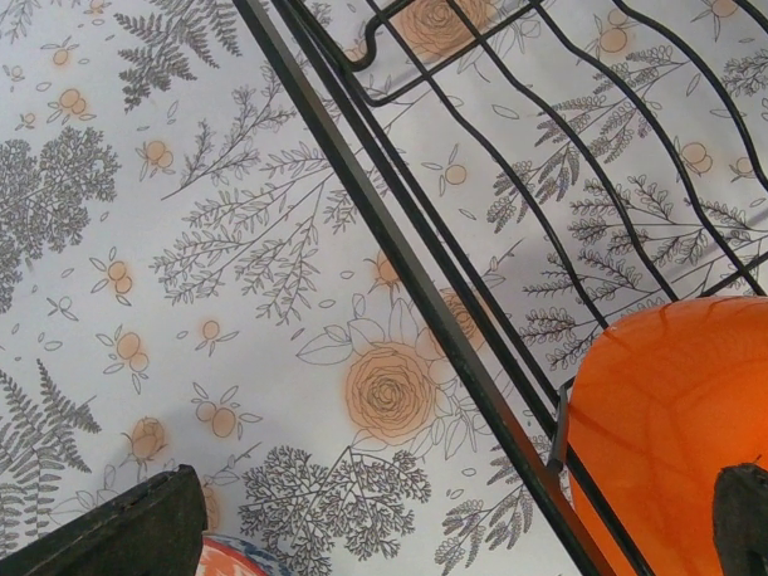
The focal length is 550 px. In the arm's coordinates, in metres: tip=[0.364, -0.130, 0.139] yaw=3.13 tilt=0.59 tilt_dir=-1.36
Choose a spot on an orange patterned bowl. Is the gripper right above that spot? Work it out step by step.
Orange patterned bowl: at (725, 382)
Spot straight below the gripper: (502, 427)
Gap right in the image ~ 0.058 m
Gap up in the image ~ 0.019 m
Image right, in the arm's axes = (cos(yaw), sin(yaw)) = (cos(3.13), sin(3.13)) = (-1.000, 0.012)
Image up, in the arm's axes = (-sin(yaw), cos(yaw)) = (-0.012, -1.000)
Move = gap right * image right + gap up * image up = 0.058 * (-1.000, 0.012) + 0.019 * (-0.012, -1.000) = (-0.058, -0.018) m
New position = tip + move = (0.364, -0.130) + (-0.058, -0.018) = (0.306, -0.148) m
Length of the move = sqrt((-0.058)**2 + (-0.018)**2) = 0.061 m
Lined up (within 0.02 m)? 0.061 >= 0.02, so no
